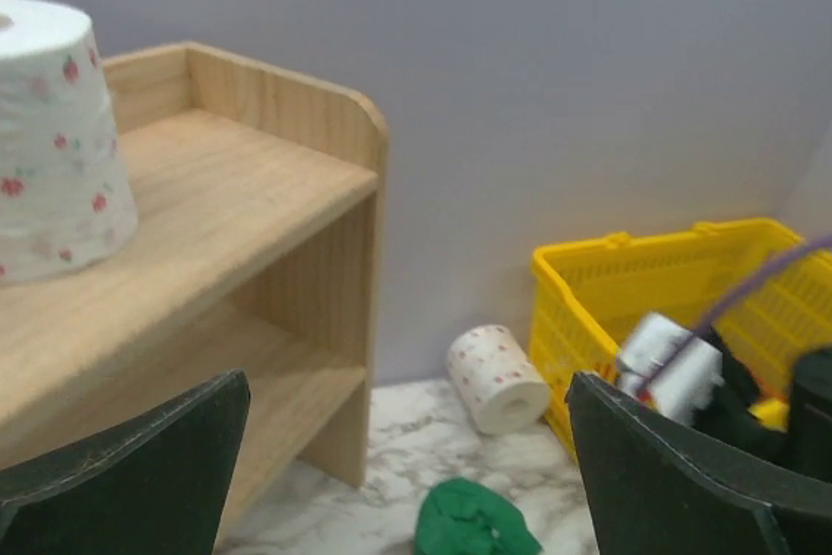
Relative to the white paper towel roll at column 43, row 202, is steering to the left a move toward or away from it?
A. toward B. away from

A

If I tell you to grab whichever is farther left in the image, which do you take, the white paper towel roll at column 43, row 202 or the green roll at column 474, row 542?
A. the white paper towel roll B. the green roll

A

